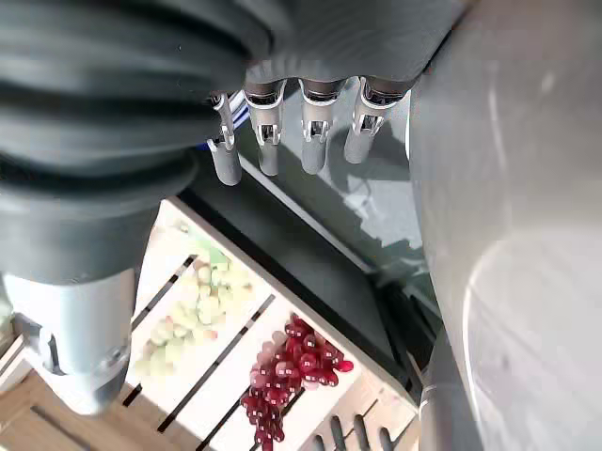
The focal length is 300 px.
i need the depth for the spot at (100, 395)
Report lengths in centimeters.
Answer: 8
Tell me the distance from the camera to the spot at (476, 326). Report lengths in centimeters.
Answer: 8
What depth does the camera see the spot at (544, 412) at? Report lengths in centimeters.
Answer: 7
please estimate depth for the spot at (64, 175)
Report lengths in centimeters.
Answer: 5
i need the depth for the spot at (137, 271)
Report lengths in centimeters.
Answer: 7
